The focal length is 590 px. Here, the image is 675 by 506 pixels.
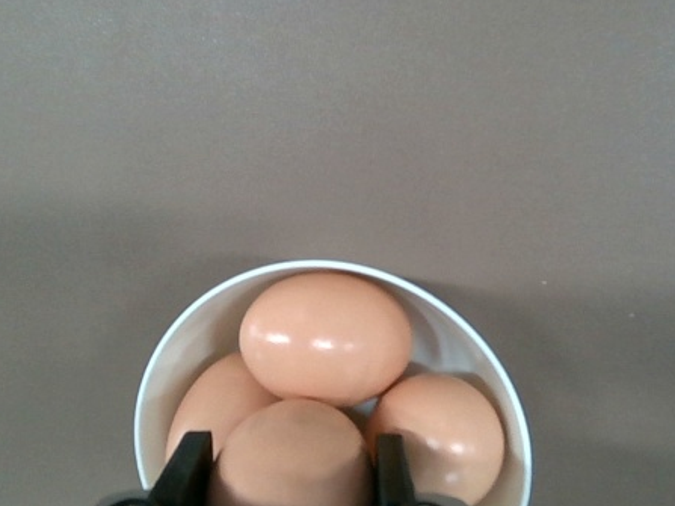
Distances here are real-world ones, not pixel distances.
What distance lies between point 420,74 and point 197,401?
0.423 feet

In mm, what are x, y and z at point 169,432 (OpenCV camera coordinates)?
(-53, 57, 185)

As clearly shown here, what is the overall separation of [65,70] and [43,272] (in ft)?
0.259

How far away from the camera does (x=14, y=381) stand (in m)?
0.240

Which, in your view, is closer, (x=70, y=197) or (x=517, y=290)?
(x=517, y=290)

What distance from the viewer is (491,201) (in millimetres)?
199

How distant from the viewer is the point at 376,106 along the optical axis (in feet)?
0.658

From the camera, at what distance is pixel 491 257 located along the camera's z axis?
0.202 metres

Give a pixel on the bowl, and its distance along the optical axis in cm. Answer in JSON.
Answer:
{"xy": [151, 385], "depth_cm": 18.3}

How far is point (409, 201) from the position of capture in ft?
0.668

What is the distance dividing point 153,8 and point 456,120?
0.377ft

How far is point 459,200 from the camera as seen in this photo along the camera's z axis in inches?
7.91

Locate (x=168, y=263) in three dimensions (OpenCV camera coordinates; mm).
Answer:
(-64, 4, 221)

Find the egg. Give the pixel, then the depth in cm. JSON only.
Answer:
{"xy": [293, 470], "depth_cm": 13.3}

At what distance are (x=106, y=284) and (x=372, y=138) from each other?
117 millimetres

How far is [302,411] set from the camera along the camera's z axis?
15.1 centimetres

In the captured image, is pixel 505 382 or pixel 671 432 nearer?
pixel 505 382

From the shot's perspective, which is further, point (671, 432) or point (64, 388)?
point (64, 388)

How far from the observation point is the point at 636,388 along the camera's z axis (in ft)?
0.659
